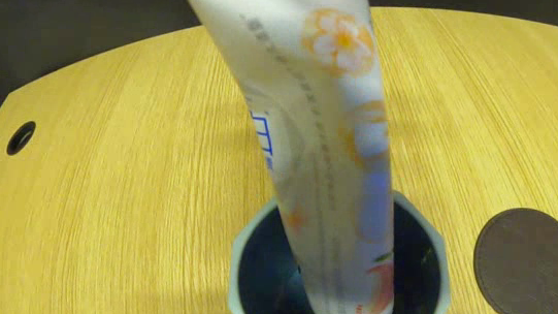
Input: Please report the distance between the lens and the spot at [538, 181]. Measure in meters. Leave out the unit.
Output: 0.243
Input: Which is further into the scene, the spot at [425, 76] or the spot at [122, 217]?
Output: spot at [425, 76]
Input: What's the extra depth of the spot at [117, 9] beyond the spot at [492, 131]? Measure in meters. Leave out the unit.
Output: 0.084
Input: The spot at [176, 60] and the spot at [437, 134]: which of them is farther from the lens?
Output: spot at [176, 60]
